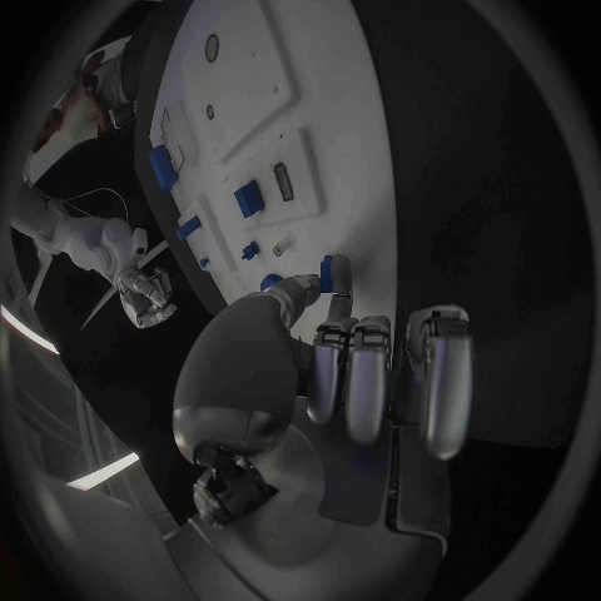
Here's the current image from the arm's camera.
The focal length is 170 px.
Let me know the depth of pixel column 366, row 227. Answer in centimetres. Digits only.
11.0
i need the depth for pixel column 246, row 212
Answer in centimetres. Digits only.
13.5
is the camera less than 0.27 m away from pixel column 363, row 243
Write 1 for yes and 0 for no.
1
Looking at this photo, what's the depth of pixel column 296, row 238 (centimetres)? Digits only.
15.5
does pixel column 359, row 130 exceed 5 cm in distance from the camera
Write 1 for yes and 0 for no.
1
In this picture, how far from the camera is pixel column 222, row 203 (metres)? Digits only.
0.187
